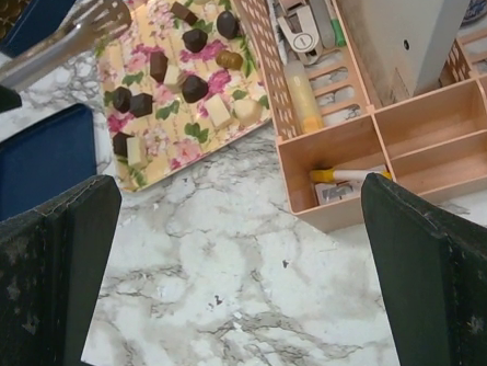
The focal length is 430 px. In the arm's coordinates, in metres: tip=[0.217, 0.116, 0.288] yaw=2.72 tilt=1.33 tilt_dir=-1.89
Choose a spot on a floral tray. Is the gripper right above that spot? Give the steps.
Floral tray: at (180, 134)
Going straight down, the gripper lands at: (372, 273)
Error right in the image ≈ -0.204 m
Error up in the image ≈ 0.171 m
Image right, in the arm's axes = (cos(yaw), sin(yaw)) = (cos(2.72), sin(2.72)) = (-0.912, 0.409)
Image up, in the arm's axes = (-sin(yaw), cos(yaw)) = (-0.409, -0.912)
Move = error right × image right + error up × image up = -0.204 × (-0.912, 0.409) + 0.171 × (-0.409, -0.912) = (0.116, -0.239) m
New position = tip + move = (0.217, 0.116) + (0.116, -0.239) = (0.333, -0.123) m
Length of the move = √(0.116² + (-0.239)²) = 0.266 m
Lined up (within 0.02 m)? 0.266 ≥ 0.02, so no
